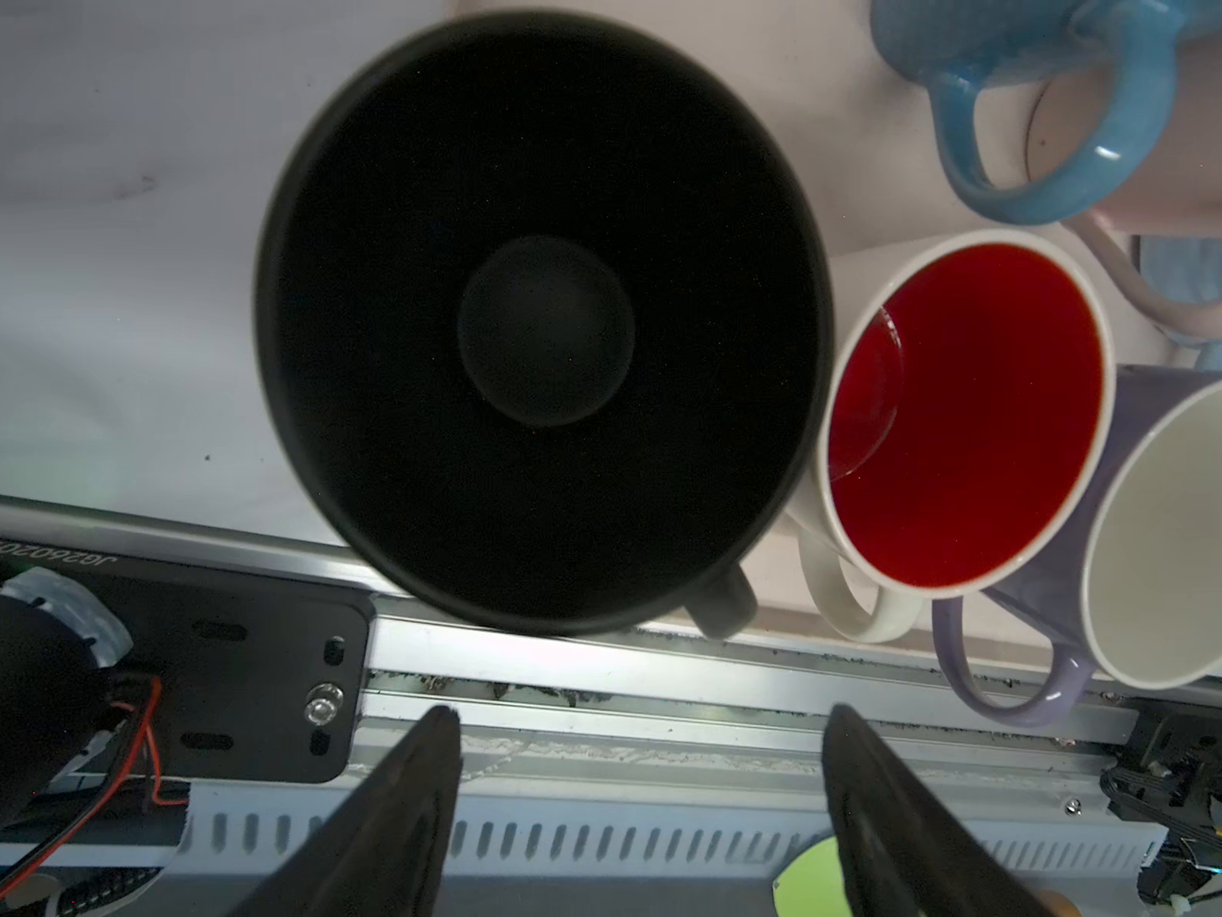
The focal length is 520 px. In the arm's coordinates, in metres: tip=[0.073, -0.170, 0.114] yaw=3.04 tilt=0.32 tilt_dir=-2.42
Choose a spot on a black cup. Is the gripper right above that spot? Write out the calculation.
Black cup: at (544, 319)
Going straight down, the gripper lands at: (575, 520)
Error right in the picture ~ -0.009 m
Error up in the picture ~ 0.070 m
Picture right, in the arm's axes = (cos(yaw), sin(yaw)) = (cos(3.04), sin(3.04)) = (-0.995, 0.101)
Picture up, in the arm's axes = (-sin(yaw), cos(yaw)) = (-0.101, -0.995)
Move = error right * picture right + error up * picture up = -0.009 * (-0.995, 0.101) + 0.070 * (-0.101, -0.995) = (0.002, -0.071) m
Target = tip + move = (0.073, -0.170) + (0.002, -0.071) = (0.075, -0.241) m
Distance to move = sqrt(0.002**2 + (-0.071)**2) = 0.071 m
Lined up (within 0.02 m)? 0.071 >= 0.02, so no
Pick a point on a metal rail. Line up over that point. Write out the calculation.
Metal rail: at (708, 674)
Going straight down, the gripper lands at: (575, 520)
Error right in the picture ~ 0.057 m
Error up in the picture ~ -0.073 m
Picture right, in the arm's axes = (cos(yaw), sin(yaw)) = (cos(3.04), sin(3.04)) = (-0.995, 0.101)
Picture up, in the arm's axes = (-sin(yaw), cos(yaw)) = (-0.101, -0.995)
Move = error right * picture right + error up * picture up = 0.057 * (-0.995, 0.101) + (-0.073) * (-0.101, -0.995) = (-0.049, 0.078) m
Target = tip + move = (0.073, -0.170) + (-0.049, 0.078) = (0.024, -0.092) m
Distance to move = sqrt((-0.049)**2 + 0.078**2) = 0.092 m
Lined up already (within 0.02 m)? 0.092 >= 0.02, so no
